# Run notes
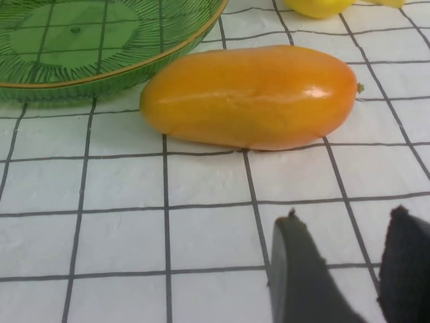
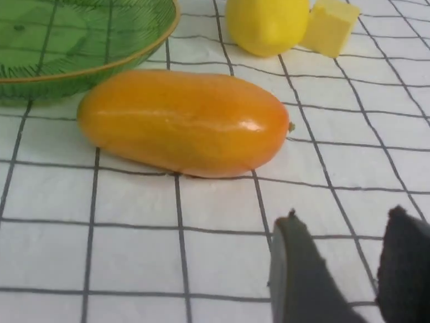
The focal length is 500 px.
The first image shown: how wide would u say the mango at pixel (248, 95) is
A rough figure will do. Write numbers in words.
Six centimetres
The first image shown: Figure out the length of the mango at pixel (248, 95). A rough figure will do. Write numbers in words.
Twelve centimetres
